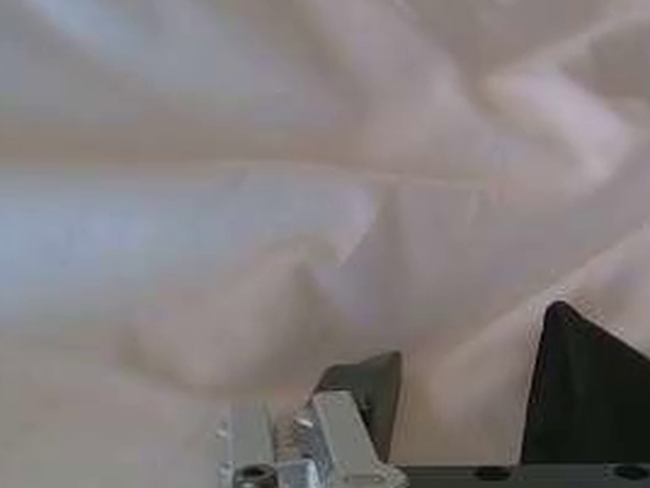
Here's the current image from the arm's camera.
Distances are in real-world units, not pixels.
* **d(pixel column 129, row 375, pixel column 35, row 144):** 0.063 metres
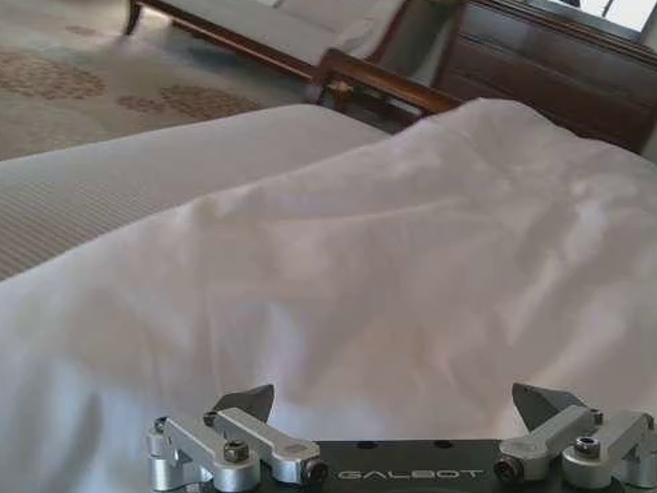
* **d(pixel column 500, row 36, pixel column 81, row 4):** 2.727 metres
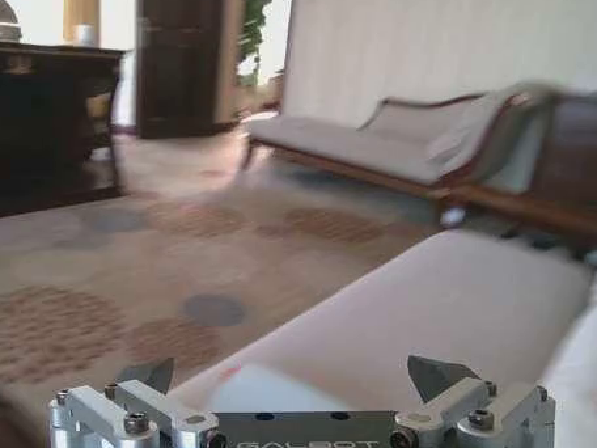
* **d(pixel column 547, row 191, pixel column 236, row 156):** 2.282 metres
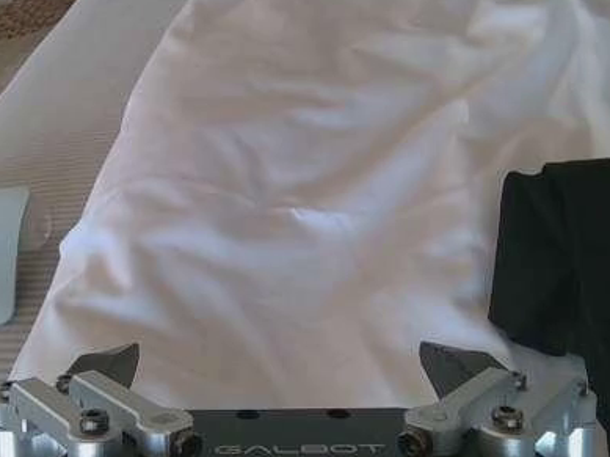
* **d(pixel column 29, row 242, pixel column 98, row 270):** 0.353 metres
